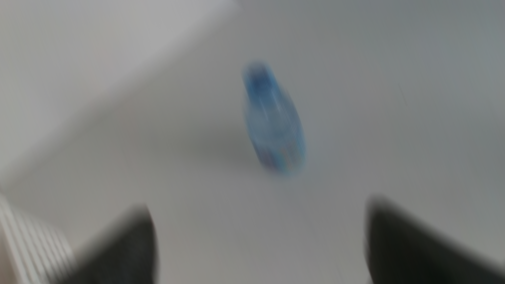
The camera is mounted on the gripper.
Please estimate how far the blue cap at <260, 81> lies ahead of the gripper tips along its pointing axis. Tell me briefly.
The blue cap at <260, 81>: 9.7 inches.
